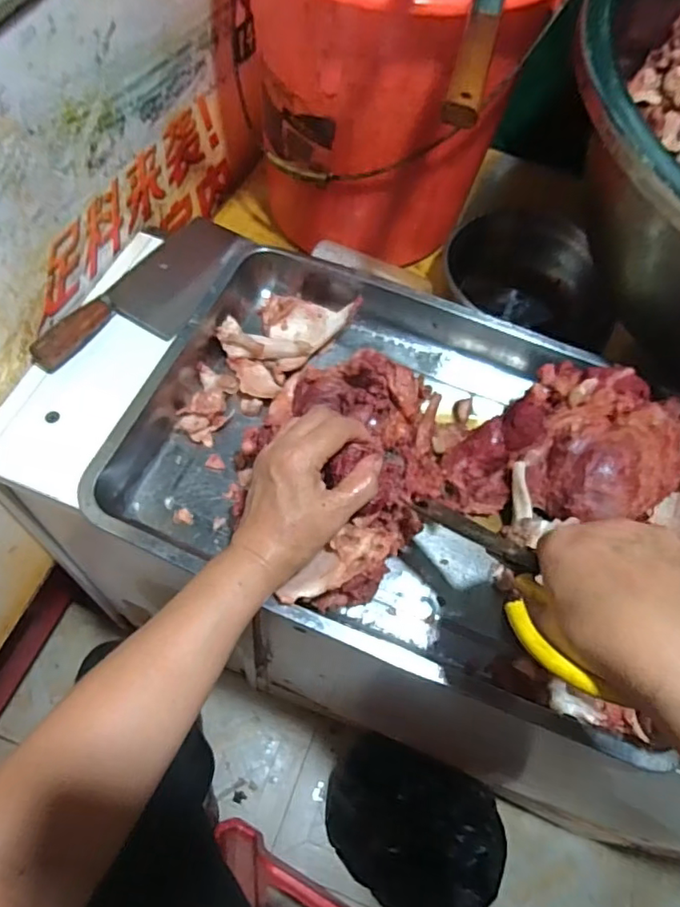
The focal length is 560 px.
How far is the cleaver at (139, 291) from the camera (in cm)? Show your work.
Edge pixels: (49, 373), (231, 232)
True span ≈ 25.1 cm
Span in the image = √((231 − 49)² + (373 − 232)²) = 230 px
Depth = focal length × true span ÷ span in the image = 560 × 25.1 ÷ 230 = 61.1 cm
